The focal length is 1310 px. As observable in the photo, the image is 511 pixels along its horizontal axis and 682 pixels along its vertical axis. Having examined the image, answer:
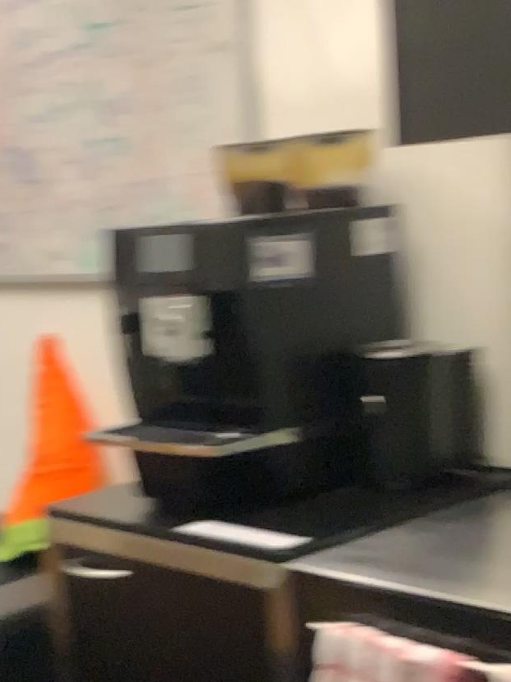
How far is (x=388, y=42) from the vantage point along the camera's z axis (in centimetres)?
177

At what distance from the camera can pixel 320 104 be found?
2.39 m

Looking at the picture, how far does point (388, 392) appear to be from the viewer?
7.14ft

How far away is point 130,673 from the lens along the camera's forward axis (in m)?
1.94

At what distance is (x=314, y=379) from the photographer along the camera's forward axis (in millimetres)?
2194

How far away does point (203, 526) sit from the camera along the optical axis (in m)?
1.91

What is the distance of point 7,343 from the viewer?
3148 mm

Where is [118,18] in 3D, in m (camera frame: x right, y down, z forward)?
(-0.29, -0.67, 2.80)

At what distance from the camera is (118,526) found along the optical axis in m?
2.00

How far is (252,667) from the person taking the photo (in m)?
1.86
